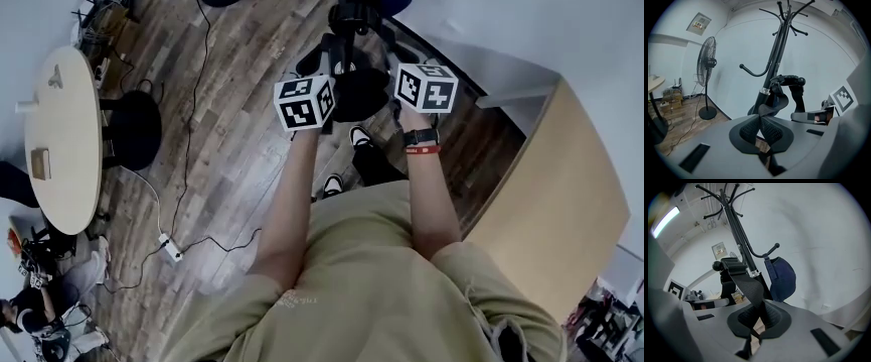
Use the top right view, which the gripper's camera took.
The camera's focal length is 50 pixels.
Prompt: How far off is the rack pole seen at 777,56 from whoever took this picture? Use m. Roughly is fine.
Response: 0.19 meters

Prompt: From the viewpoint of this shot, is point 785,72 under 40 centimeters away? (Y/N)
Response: N

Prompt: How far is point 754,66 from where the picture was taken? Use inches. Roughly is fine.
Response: 27 inches

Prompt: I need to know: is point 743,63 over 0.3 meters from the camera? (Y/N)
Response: Y

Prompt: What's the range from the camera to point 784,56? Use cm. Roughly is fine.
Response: 56 centimeters

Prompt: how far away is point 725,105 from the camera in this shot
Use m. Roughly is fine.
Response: 0.97 meters

